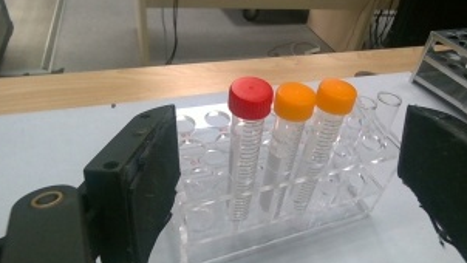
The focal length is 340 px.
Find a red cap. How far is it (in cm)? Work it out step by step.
Pixel: (251, 92)
Opposite edges: (228, 95), (271, 101)
Size in the image = √((271 − 228)² + (101 − 95)²) = 43 px
Actual size ≈ 2.0 cm
Depth = focal length × actual size ÷ size in the image = 340 × 2.0 ÷ 43 = 15.8 cm
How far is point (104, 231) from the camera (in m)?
0.069
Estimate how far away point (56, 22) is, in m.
1.926
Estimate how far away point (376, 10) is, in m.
1.746
